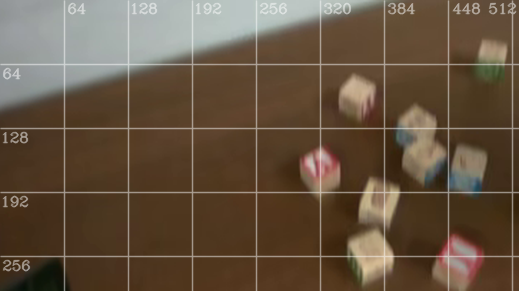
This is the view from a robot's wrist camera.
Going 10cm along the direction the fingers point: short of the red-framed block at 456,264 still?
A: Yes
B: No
A

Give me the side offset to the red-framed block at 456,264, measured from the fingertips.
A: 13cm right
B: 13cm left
A

